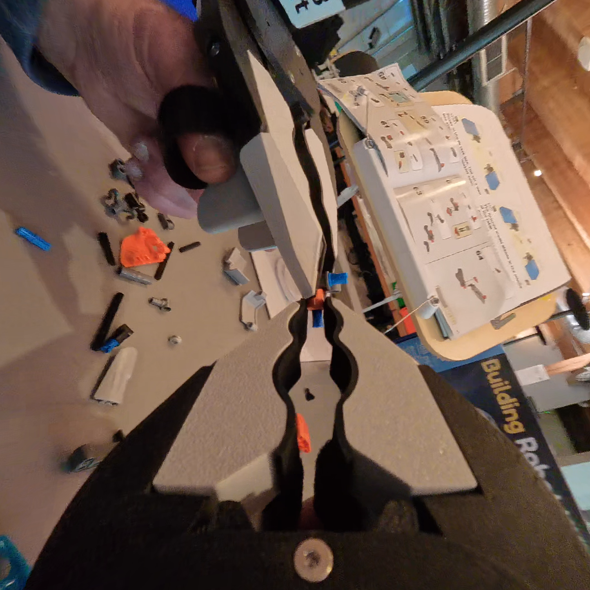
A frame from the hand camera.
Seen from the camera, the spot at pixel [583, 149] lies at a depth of 418 centimetres.
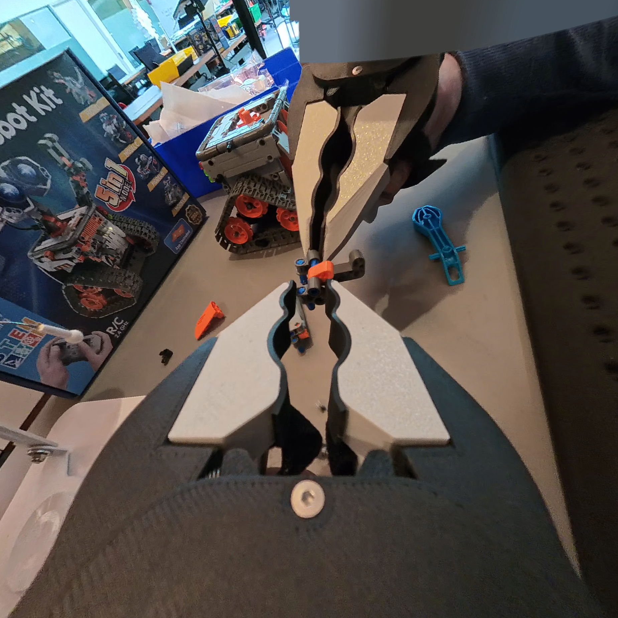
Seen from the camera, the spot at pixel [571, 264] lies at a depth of 17 centimetres.
